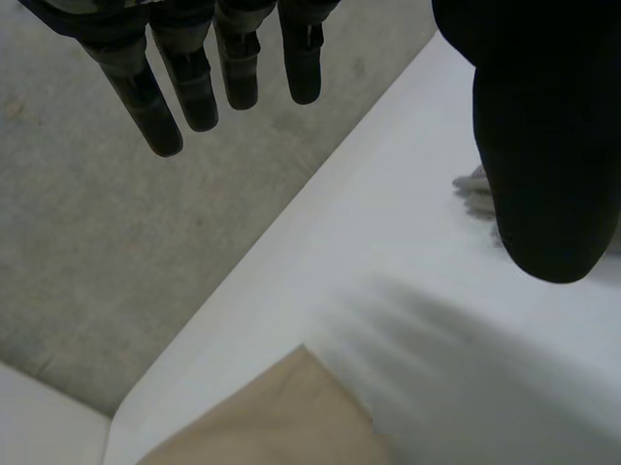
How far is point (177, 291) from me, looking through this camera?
0.670 m.

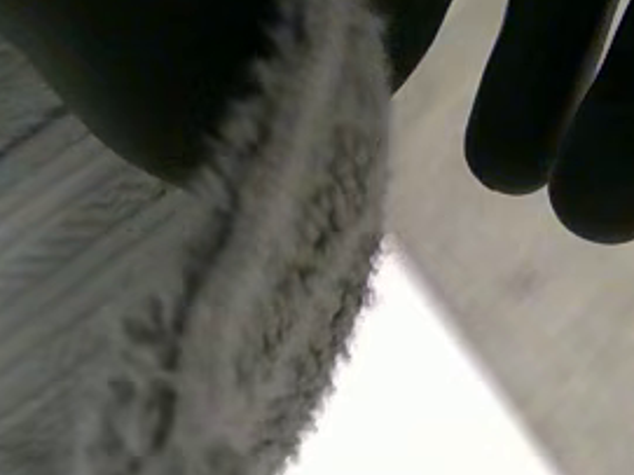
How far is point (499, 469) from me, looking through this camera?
0.647 m.

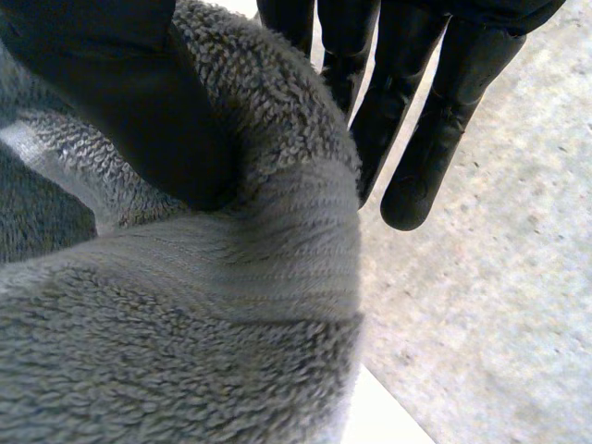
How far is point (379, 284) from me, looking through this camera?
0.715 m.

